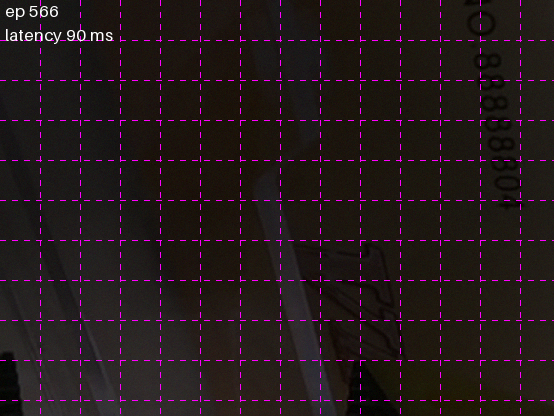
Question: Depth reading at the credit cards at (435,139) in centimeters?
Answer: About 8.7 cm from the camera.

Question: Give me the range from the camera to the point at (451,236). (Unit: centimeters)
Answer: About 9.2 cm from the camera.

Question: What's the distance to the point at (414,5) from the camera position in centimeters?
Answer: It's about 8.1 cm away.

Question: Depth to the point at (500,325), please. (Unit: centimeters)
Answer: Looks like 9.6 cm.

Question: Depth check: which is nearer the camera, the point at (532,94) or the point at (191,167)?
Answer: Looks like the point at (532,94).

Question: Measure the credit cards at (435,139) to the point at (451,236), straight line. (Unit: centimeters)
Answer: I'd say 1.2 cm.

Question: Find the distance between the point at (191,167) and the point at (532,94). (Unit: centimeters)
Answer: 4.4 cm or so.

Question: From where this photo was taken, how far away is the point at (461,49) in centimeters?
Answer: The depth is 8.1 cm.

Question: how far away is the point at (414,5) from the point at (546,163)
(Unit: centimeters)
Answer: approx 2.1 cm

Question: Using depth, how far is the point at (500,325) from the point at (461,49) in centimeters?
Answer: Roughly 3.3 cm.

